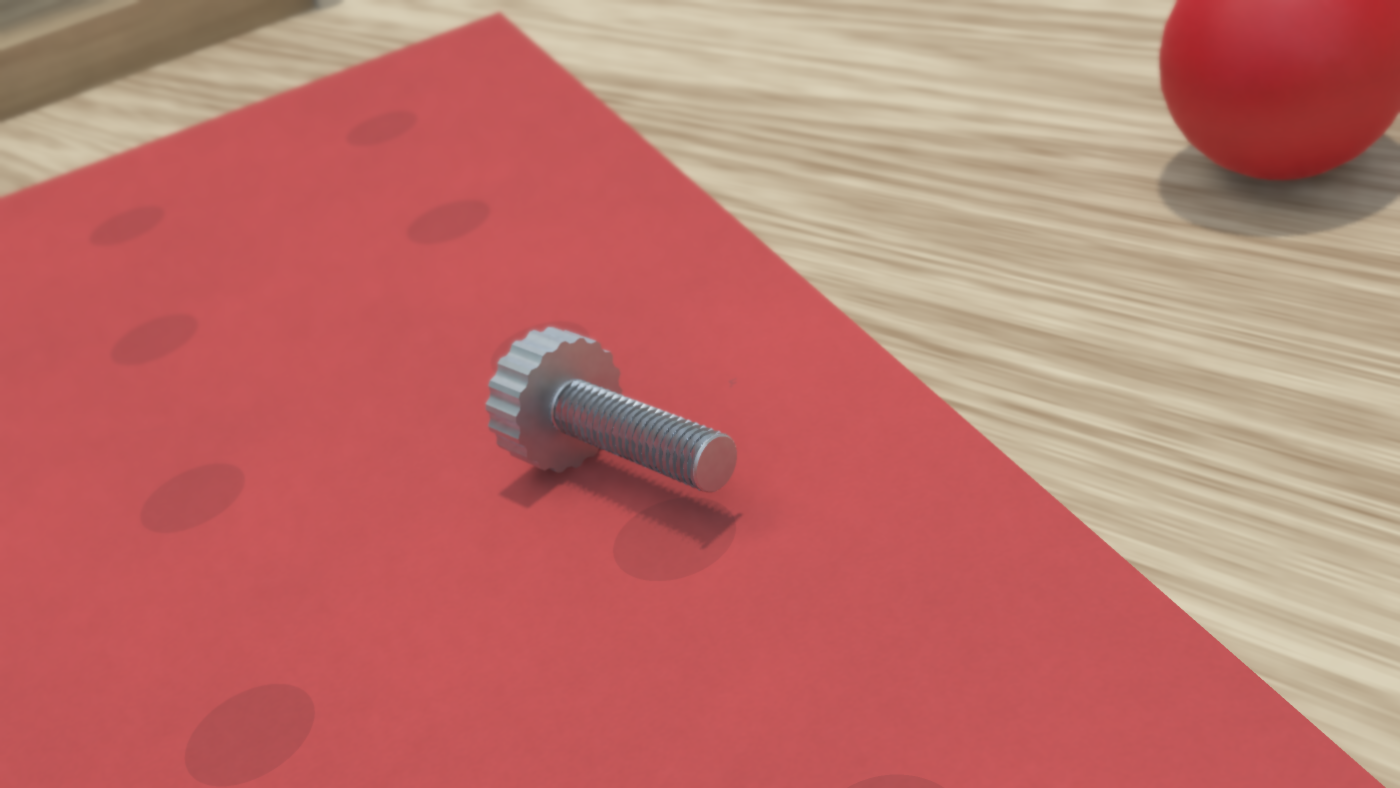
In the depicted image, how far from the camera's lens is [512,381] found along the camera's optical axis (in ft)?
0.683

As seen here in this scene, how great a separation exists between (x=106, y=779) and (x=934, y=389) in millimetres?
118

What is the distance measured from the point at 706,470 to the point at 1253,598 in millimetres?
66

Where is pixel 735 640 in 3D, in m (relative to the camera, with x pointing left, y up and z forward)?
(-0.004, -0.029, 0.182)

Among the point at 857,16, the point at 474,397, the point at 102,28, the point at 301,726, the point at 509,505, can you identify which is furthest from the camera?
the point at 102,28

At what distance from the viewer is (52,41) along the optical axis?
15.81 inches

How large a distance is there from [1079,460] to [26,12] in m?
0.343

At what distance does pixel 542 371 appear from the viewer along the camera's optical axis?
20.8 cm

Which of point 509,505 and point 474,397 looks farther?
point 474,397

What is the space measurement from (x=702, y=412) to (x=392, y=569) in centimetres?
4.9

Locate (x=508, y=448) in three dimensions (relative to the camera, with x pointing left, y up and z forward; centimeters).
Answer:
(2.6, -0.7, 21.2)

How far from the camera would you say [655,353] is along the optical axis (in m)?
0.238

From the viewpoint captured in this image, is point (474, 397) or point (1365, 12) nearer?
point (1365, 12)

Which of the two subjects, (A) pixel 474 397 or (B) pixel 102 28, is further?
(B) pixel 102 28

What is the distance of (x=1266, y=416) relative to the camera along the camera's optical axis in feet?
0.637

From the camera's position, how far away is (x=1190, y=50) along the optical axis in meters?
0.224

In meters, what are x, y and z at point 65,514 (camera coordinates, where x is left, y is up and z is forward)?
(0.098, -0.019, 0.239)

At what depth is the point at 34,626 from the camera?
8.52 inches

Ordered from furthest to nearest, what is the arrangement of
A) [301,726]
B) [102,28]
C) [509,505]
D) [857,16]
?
[102,28] → [857,16] → [509,505] → [301,726]

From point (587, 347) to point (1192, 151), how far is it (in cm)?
10.8

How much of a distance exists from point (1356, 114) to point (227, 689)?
0.172m

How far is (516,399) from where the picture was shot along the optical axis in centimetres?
20.7

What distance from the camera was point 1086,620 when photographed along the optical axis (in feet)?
0.563
